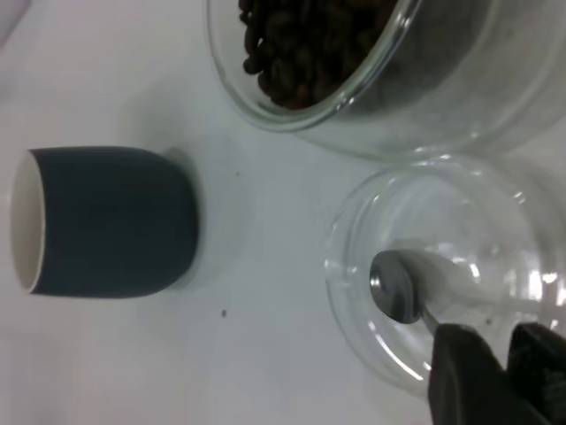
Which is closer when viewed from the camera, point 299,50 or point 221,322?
point 299,50

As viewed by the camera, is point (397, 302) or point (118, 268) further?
point (118, 268)

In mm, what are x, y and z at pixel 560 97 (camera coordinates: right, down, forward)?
(83, -35, 160)

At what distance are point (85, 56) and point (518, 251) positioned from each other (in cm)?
41.1

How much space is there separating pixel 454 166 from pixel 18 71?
2.024 ft

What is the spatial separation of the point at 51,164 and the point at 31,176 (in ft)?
0.093

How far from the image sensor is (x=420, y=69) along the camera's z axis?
0.645ft

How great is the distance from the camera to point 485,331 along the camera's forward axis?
180mm

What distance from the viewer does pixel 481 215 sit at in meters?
0.180

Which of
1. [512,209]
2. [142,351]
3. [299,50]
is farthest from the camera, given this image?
[142,351]

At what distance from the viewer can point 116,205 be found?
284 mm

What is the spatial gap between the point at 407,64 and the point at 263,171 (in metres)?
0.097

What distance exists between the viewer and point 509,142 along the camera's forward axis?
17.2 centimetres

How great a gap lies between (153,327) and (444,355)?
0.288 m

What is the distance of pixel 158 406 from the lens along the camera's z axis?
36.6cm

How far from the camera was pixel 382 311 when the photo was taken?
206mm

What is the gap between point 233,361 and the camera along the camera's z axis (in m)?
0.296

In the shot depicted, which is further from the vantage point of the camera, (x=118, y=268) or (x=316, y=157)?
(x=118, y=268)

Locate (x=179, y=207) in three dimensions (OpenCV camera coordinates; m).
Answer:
(-0.057, -0.006, 0.310)

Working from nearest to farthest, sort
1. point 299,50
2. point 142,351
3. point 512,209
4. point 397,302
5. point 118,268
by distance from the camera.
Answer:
point 299,50
point 512,209
point 397,302
point 118,268
point 142,351

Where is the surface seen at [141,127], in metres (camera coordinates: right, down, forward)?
(-0.097, -0.064, 0.384)

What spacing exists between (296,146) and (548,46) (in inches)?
4.62

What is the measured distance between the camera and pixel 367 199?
0.219 m
